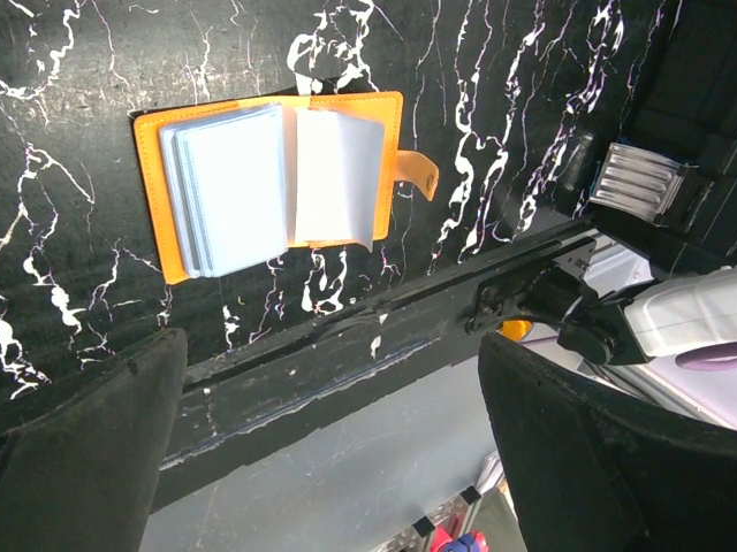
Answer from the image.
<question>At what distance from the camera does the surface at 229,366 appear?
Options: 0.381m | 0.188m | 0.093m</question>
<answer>0.381m</answer>
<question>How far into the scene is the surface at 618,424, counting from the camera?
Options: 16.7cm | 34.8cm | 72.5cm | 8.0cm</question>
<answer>8.0cm</answer>
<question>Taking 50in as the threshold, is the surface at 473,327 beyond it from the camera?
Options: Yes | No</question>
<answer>No</answer>
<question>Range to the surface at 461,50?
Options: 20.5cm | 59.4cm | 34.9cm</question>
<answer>34.9cm</answer>
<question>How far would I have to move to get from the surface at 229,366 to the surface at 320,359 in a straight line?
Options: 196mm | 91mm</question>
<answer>91mm</answer>
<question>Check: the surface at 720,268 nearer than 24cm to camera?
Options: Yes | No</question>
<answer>No</answer>
